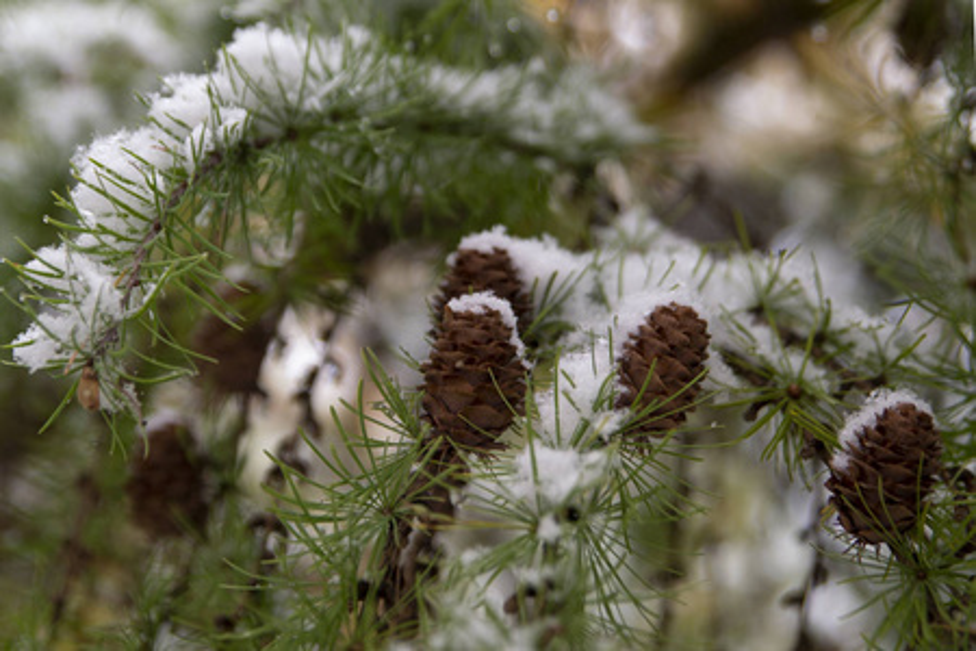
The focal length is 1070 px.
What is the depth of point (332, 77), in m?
0.264
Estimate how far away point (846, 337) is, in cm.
27.4
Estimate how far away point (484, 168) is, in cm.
32.2
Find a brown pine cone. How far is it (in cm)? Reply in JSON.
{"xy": [473, 376], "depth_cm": 21.7}
